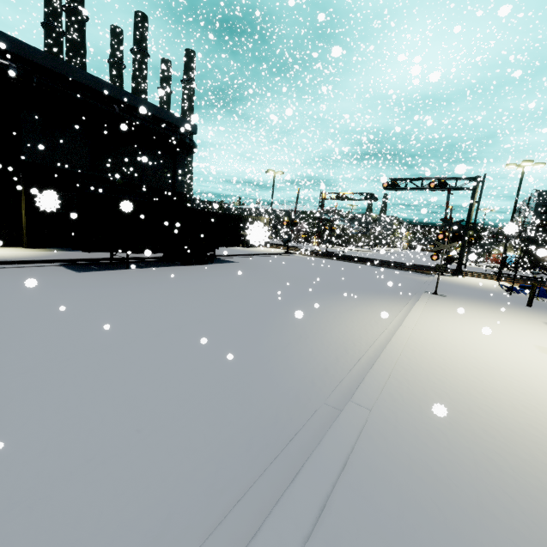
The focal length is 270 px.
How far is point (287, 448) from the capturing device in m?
3.46

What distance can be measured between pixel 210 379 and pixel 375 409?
2812 mm

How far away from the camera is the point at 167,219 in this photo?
15.8 m

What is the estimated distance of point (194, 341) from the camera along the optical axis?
6503mm

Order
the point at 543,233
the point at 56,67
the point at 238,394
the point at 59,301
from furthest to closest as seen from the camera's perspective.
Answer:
the point at 543,233, the point at 56,67, the point at 59,301, the point at 238,394

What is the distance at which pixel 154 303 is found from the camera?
9.07 metres

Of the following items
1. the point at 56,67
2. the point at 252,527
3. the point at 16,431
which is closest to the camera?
the point at 252,527

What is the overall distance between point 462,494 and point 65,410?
4.99 metres

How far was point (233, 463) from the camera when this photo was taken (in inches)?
128

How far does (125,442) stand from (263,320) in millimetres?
5303

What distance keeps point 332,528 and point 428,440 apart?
1.93m

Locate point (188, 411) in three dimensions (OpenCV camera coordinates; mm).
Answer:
(-1258, 2049, 4063)

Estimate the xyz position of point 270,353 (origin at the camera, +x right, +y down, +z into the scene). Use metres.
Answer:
(-0.08, 1.83, 6.27)

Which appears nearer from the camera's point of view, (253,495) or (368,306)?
(253,495)

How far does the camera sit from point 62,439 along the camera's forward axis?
133 inches

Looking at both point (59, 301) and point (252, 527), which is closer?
point (252, 527)

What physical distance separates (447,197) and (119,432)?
28.2 meters

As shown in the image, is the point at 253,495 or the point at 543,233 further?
the point at 543,233

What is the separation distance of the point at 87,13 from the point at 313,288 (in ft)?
42.2

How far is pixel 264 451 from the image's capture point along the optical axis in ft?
11.4

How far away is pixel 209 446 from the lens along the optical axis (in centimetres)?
346

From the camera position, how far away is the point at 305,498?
8.50 ft

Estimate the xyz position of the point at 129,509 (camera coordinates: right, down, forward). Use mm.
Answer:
(-1383, 2266, 2631)
